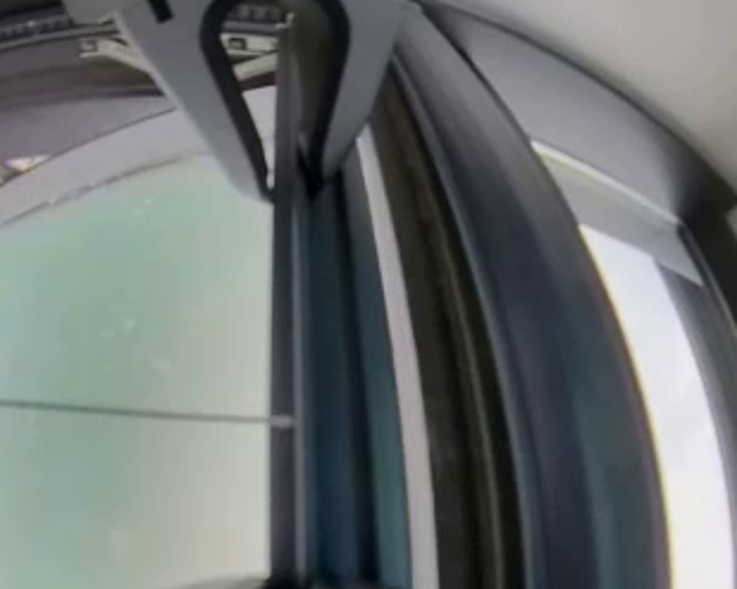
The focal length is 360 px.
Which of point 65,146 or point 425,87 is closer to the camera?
point 425,87

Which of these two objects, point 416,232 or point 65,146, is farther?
point 65,146

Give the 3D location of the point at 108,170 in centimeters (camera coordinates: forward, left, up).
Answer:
(40.6, 32.4, 18.4)

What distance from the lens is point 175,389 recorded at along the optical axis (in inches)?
9.51

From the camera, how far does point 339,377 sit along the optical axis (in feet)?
0.43

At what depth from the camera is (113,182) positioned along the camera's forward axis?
16.08 inches

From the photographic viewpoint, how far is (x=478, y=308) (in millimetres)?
150

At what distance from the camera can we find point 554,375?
12.8cm

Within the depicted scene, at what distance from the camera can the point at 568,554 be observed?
0.09 metres

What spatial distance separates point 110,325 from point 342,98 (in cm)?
27.6

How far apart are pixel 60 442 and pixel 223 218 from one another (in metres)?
0.26

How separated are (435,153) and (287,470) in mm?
176

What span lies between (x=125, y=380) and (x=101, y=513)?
4.43 inches

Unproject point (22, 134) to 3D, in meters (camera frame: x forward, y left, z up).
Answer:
(0.365, 0.446, 0.262)

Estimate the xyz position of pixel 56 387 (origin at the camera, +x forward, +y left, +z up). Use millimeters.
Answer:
(243, 281, -68)

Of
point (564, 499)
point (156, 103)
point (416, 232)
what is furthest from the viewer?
point (156, 103)

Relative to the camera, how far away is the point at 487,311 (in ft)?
0.48

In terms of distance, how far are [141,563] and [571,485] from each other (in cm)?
26.4

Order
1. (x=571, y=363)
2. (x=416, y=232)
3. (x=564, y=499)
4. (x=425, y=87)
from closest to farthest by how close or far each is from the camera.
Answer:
(x=564, y=499)
(x=571, y=363)
(x=416, y=232)
(x=425, y=87)

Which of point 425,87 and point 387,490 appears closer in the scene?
point 387,490

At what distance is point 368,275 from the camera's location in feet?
0.51

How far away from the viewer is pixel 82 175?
1.304ft

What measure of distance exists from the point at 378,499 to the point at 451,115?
0.679 feet
